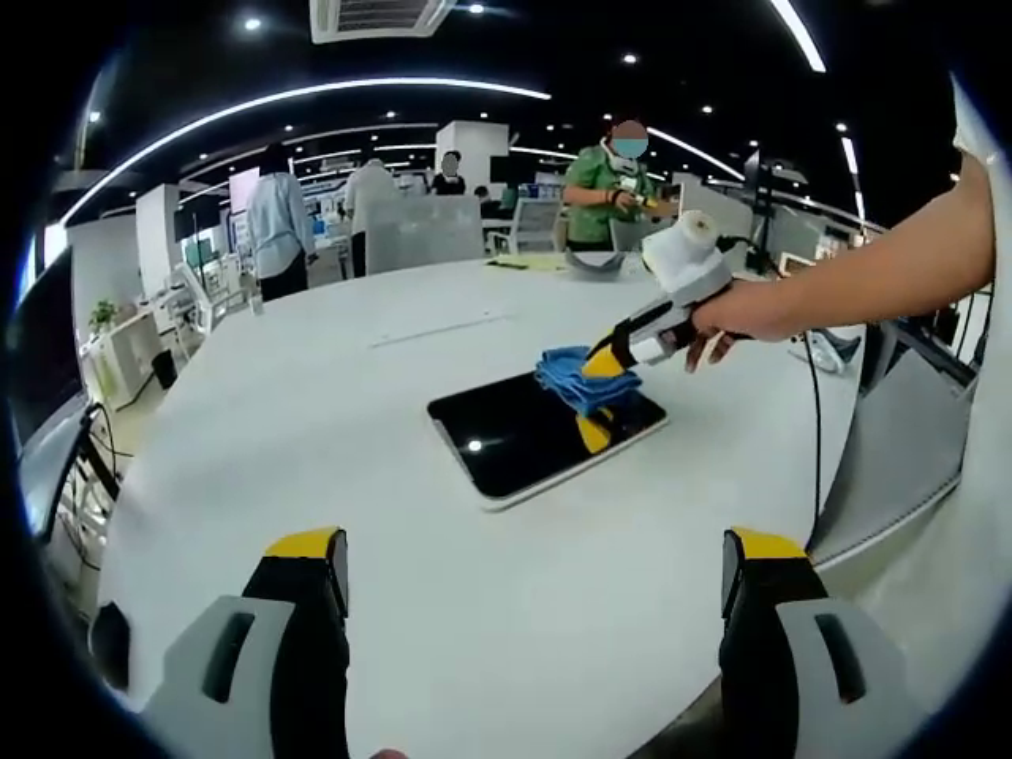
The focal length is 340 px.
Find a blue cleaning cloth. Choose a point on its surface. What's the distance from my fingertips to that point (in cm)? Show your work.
Where the fingertips would meet: at (519, 516), depth ≈ 12.4 cm
Blue cleaning cloth: at (560, 367), depth ≈ 37.8 cm
Ahead = object depth - fingertip depth = 37.8 - 12.4 = 25.4 cm
Right of the fingertips ≈ 4.1 cm
Down from the fingertips ≈ -7.2 cm
Distance = √(ahead² + right² + down²) = √(25.4² + 4.1² + (-7.2)²) = 26.7 cm
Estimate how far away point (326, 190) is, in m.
4.655
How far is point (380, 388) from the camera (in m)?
0.404
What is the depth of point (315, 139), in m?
4.022
